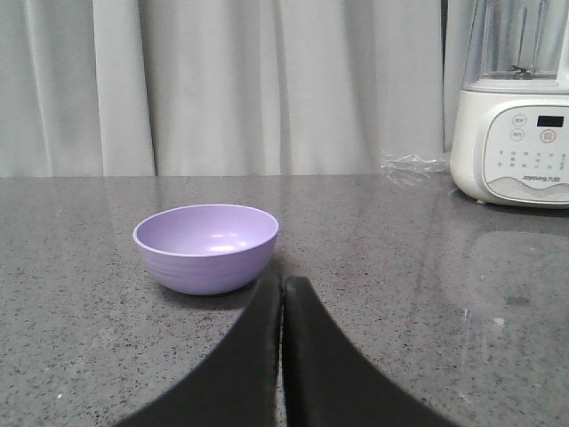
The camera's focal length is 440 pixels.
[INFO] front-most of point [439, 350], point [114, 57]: Point [439, 350]
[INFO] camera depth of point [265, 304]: 9.9 cm
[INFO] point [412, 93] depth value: 84.0 cm
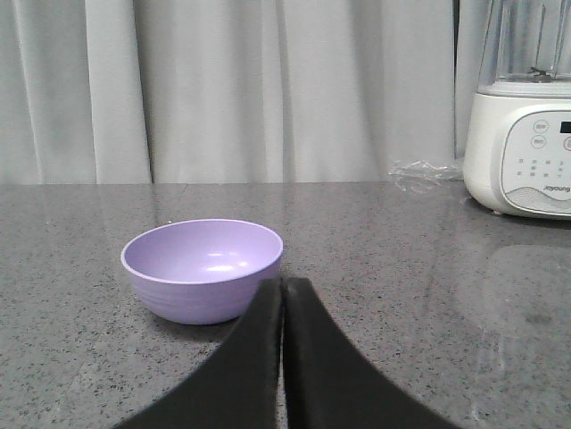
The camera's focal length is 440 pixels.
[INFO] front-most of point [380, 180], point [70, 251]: Point [70, 251]
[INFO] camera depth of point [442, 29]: 75.8 cm
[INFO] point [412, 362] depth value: 32.3 cm
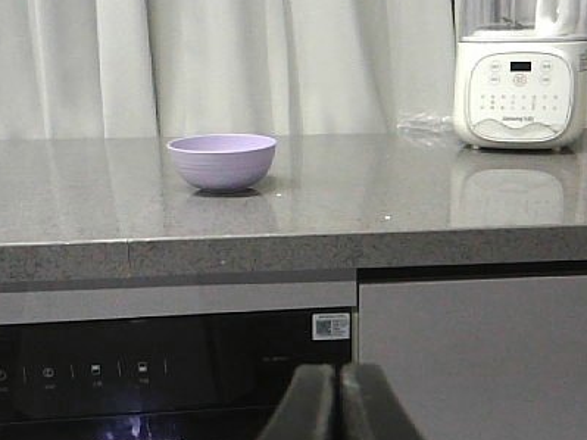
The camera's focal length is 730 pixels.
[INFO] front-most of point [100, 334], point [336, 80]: Point [100, 334]
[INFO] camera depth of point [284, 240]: 72.8 cm
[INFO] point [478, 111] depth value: 109.7 cm
